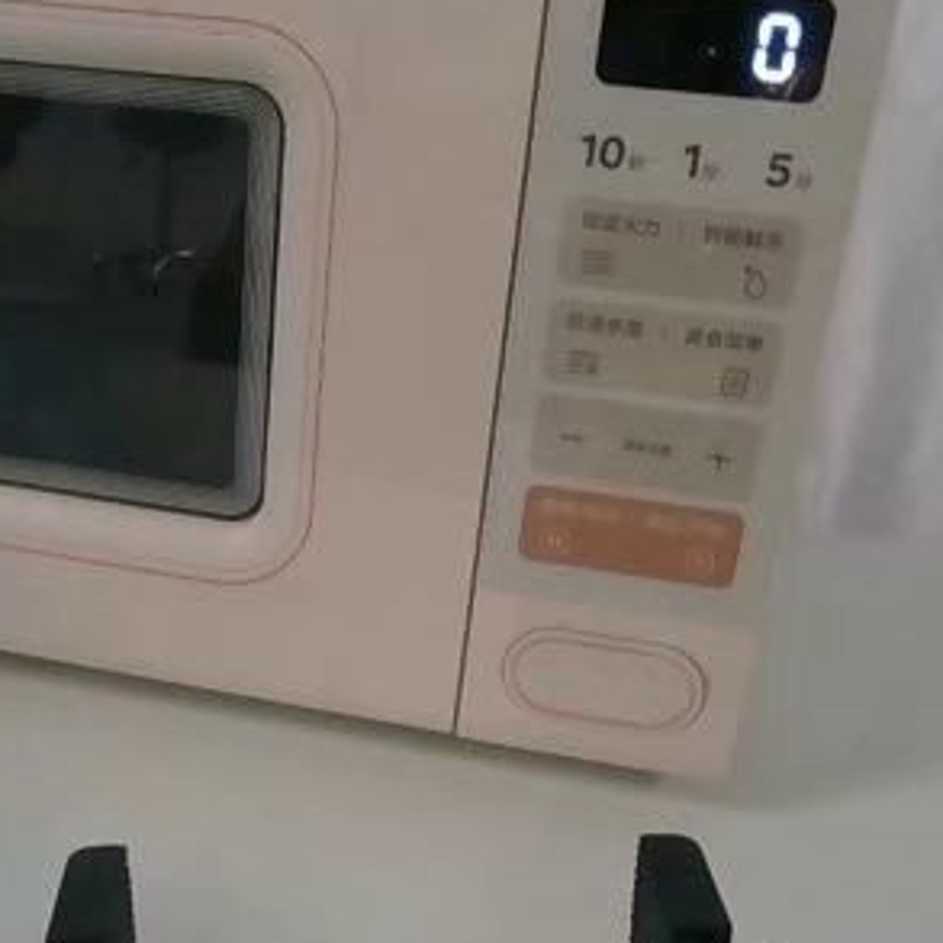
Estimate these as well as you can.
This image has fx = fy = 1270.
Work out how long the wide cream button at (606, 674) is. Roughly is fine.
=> Probably 0.06 metres.
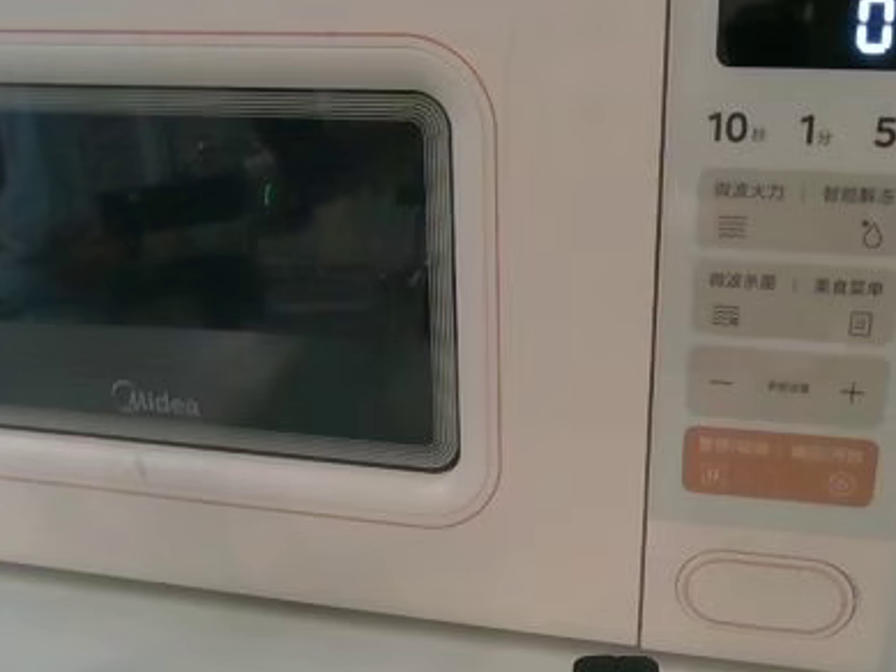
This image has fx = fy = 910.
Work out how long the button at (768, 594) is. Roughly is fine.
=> Probably 0.06 metres.
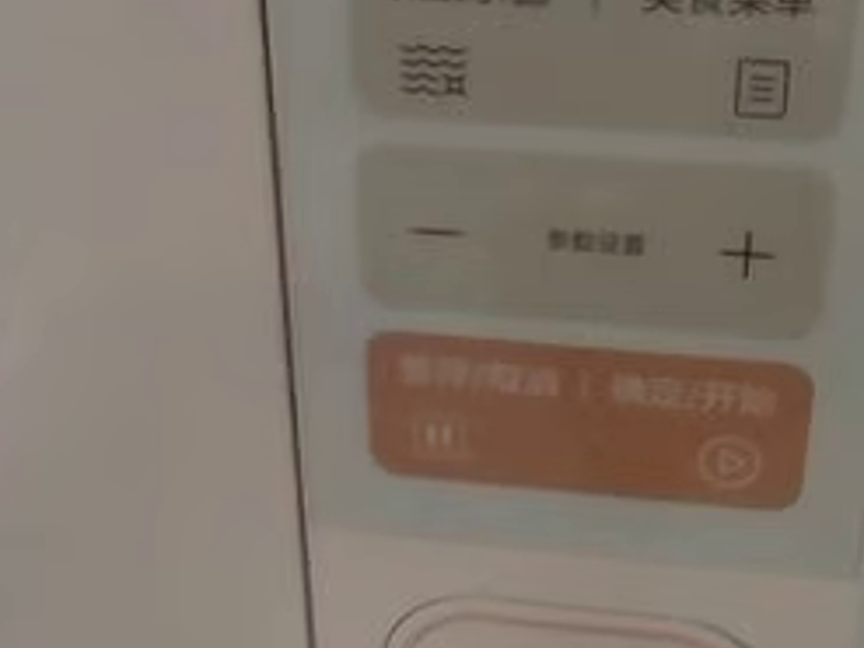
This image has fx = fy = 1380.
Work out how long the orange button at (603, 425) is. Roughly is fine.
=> Probably 0.06 metres.
